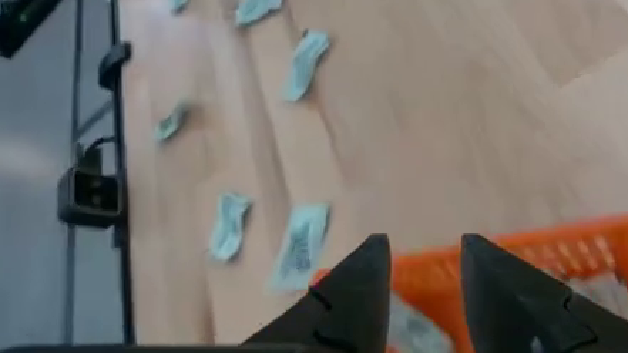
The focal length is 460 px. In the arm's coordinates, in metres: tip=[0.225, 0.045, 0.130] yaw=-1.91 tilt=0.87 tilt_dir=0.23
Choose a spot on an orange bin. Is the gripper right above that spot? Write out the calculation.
Orange bin: at (611, 244)
Where the gripper would land: (562, 295)
Error right in the image ~ 0.030 m
Error up in the image ~ 0.015 m
Image right, in the arm's axes = (cos(yaw), sin(yaw)) = (cos(-1.91), sin(-1.91)) = (-0.333, -0.943)
Image up, in the arm's axes = (-sin(yaw), cos(yaw)) = (0.943, -0.333)
Move = error right * image right + error up * image up = 0.030 * (-0.333, -0.943) + 0.015 * (0.943, -0.333) = (0.004, -0.033) m
New position = tip + move = (0.225, 0.045) + (0.004, -0.033) = (0.229, 0.012) m
Length of the move = sqrt(0.004**2 + (-0.033)**2) = 0.033 m
Lined up (within 0.02 m)? 0.033 >= 0.02, so no
